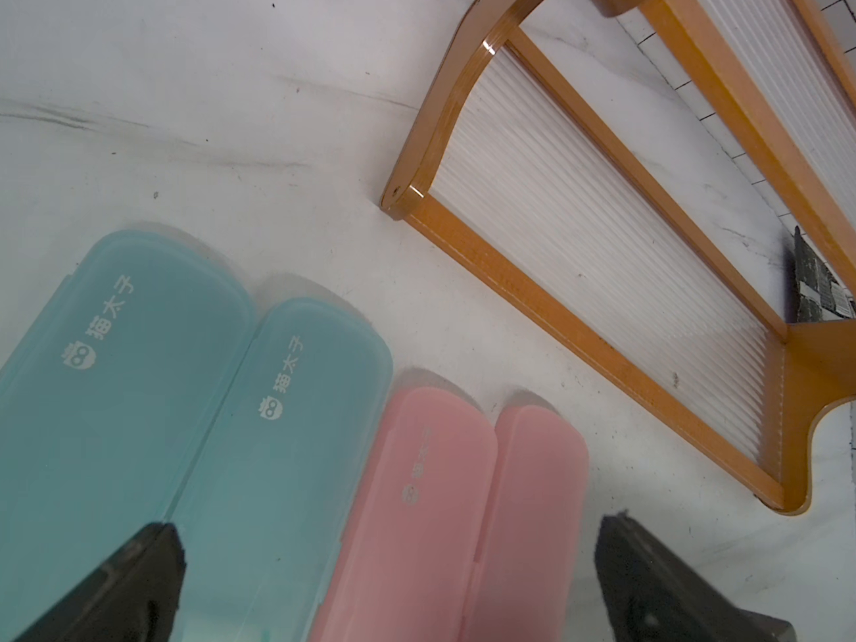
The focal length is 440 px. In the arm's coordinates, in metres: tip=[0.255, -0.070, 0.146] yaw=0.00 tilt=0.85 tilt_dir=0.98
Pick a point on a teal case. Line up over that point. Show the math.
Teal case: at (269, 491)
Spot straight below the gripper: (231, 460)
Offset right in the picture ≈ 0.017 m
Offset up in the picture ≈ -0.014 m
Picture right, in the arm's axes = (cos(yaw), sin(yaw)) = (cos(0.00), sin(0.00)) = (1.000, 0.000)
Picture up, in the arm's axes = (-sin(yaw), cos(yaw)) = (0.000, 1.000)
Move = offset right × picture right + offset up × picture up = 0.017 × (1.000, 0.000) + (-0.014) × (0.000, 1.000) = (0.017, -0.014) m
Target = tip + move = (0.255, -0.070) + (0.017, -0.014) = (0.272, -0.084) m
Distance to move = √(0.017² + (-0.014)²) = 0.022 m
Already lined up (within 0.02 m)? 0.022 ≥ 0.02, so no
